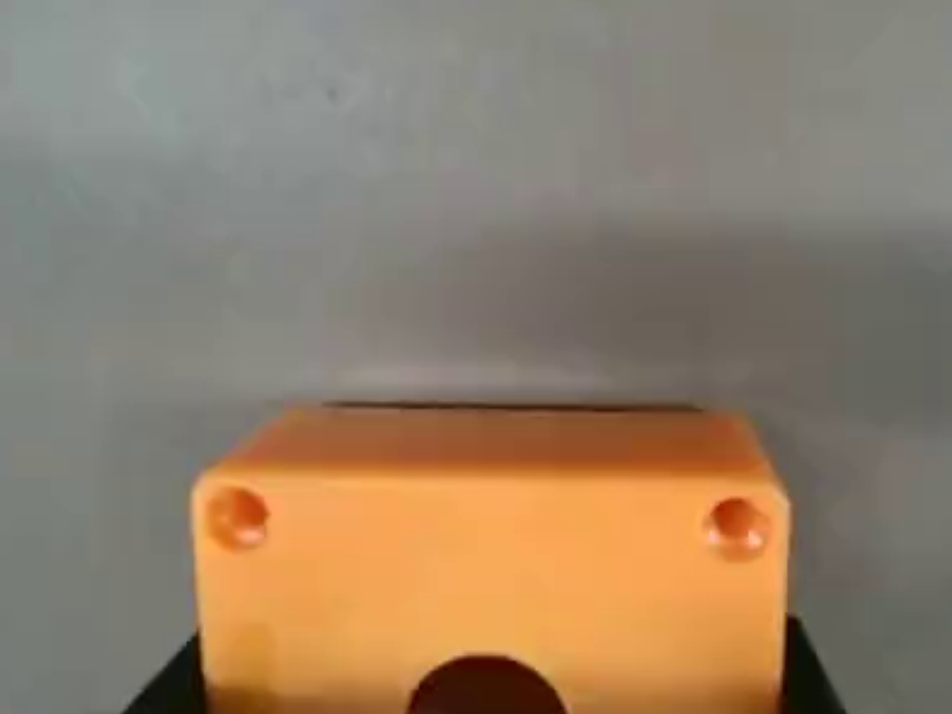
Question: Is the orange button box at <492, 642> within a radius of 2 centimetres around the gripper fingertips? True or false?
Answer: False.

